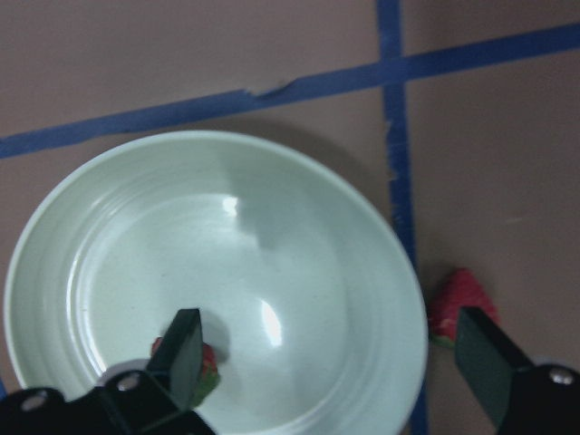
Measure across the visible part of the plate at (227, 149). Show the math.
Actual span ≈ 18.5 cm
Opposite edges: (21, 233), (427, 332)
Span in pixels = sqrt((427 - 21)^2 + (332 - 233)^2) = 418 px
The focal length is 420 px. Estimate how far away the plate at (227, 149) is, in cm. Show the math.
Depth = focal length * actual span / span in pixels = 420 * 18.5 / 418 = 18.6 cm
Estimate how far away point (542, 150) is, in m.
0.182
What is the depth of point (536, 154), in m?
0.183
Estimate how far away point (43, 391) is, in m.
0.096
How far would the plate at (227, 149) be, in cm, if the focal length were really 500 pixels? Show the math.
Depth = focal length * actual span / span in pixels = 500 * 18.5 / 418 = 22.1 cm
